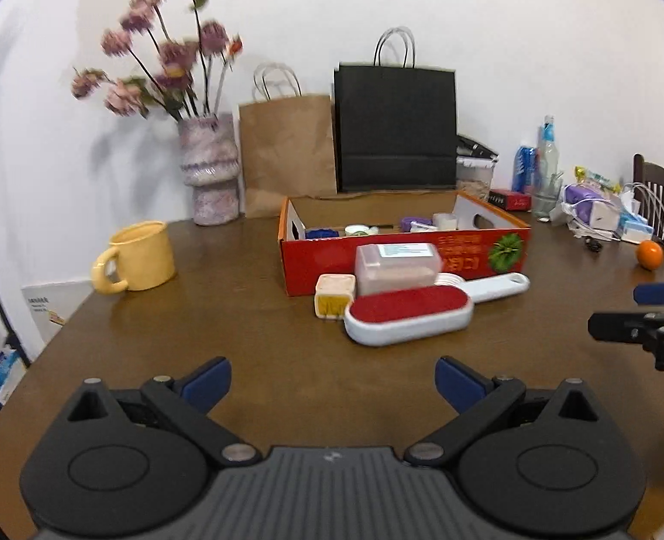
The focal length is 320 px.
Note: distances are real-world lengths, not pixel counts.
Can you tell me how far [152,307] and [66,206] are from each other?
699 mm

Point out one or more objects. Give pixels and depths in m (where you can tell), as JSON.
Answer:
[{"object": "brown bag", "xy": [289, 152], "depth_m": 0.652}, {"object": "clear plastic case", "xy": [398, 266]}, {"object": "yellow mug", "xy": [138, 257], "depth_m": 0.385}, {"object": "orange", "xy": [649, 254]}, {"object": "brown table", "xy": [250, 337], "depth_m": 0.307}, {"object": "small yellow-and-white cube", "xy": [334, 296], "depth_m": 0.316}]

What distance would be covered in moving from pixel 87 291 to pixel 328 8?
105.6 cm

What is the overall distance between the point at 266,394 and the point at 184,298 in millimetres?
206

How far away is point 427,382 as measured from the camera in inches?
9.51

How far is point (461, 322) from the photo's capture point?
0.29 metres

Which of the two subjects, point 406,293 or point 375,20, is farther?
point 375,20

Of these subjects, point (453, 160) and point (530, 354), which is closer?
point (530, 354)

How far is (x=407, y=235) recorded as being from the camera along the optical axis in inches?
13.61

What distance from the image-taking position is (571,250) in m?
0.48

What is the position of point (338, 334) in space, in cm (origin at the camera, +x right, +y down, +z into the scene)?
(0.6, 6.2, 30.8)

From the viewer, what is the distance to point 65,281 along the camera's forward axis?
0.79 m

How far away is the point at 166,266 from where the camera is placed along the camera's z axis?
0.42 m

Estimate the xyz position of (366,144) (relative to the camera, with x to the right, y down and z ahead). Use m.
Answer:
(0.070, -0.256, 0.617)

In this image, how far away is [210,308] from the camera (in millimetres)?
358

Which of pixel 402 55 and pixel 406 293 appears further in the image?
pixel 402 55

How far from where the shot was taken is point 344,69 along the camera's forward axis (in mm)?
554

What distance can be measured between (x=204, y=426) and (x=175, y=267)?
0.45 m
